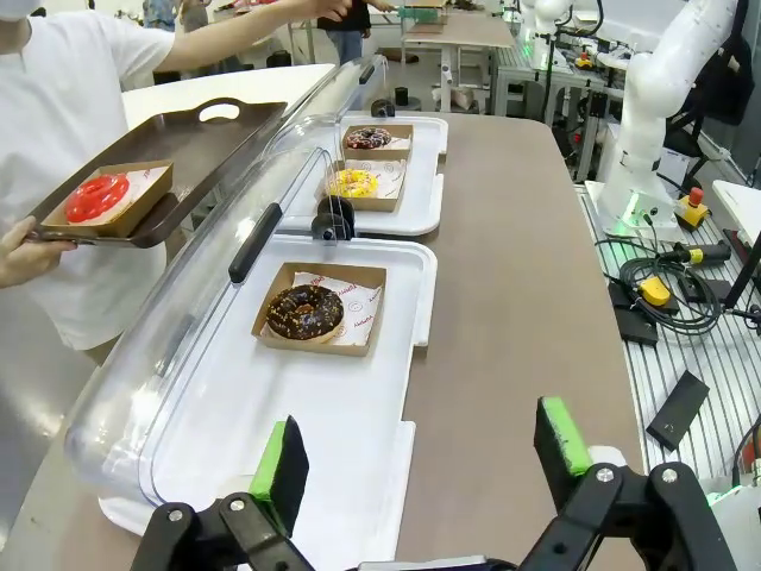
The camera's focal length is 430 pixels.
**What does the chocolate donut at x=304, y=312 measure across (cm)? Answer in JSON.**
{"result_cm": 9.4}

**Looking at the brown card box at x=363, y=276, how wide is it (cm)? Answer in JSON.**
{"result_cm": 14.9}

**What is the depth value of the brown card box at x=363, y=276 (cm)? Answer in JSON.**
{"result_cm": 56.1}

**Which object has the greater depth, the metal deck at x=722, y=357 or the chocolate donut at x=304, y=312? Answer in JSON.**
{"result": "metal deck"}

